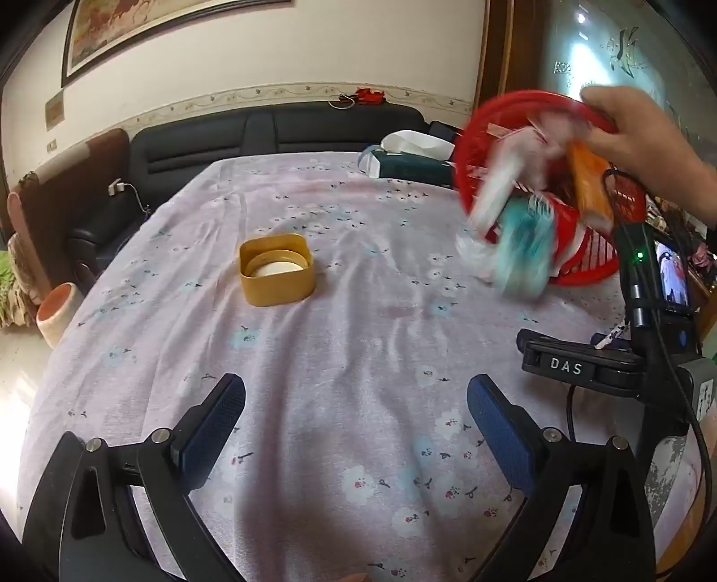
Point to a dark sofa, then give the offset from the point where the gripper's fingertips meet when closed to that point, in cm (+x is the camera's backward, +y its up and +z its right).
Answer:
[268, 130], offset (-105.4, 90.8, -45.7)

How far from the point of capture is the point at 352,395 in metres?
0.17

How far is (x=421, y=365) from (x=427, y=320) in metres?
0.05

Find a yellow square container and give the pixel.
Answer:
(275, 268)

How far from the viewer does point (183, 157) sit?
1.16m

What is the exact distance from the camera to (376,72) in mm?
1211

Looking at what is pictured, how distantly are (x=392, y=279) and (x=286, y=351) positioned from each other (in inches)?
4.83

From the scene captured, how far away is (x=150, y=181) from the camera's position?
1.15 m

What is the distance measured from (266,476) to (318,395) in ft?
0.20

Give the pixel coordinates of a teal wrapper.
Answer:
[524,250]

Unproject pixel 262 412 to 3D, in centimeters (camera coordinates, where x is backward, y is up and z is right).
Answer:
(-14.9, -6.8, -5.7)

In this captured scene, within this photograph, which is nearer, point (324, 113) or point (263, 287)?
point (263, 287)

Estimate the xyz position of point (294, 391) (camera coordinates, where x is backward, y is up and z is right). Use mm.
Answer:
(-163, -58, -39)

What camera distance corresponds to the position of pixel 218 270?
24.8 centimetres

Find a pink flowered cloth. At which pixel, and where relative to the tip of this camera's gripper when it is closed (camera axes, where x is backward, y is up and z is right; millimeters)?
[313, 358], offset (-55, -6, -30)

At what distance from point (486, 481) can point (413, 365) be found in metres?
0.10

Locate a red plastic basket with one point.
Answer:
(493, 117)

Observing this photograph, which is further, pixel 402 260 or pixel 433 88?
pixel 433 88

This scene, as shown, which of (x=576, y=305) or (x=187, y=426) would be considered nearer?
(x=187, y=426)

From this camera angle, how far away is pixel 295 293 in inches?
8.75

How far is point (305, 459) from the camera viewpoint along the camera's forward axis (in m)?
0.13

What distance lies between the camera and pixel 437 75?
4.030 ft

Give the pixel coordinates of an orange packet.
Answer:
[591, 188]
